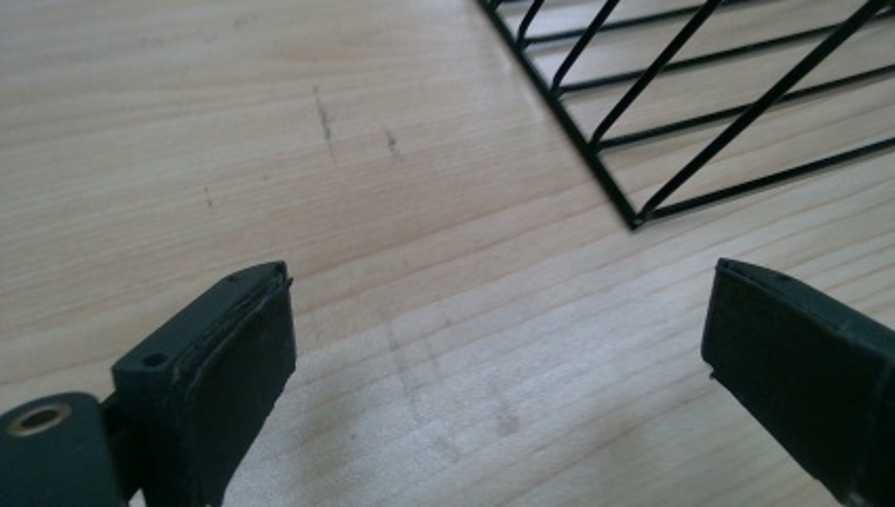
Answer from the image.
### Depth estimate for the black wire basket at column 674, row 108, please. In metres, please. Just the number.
0.178

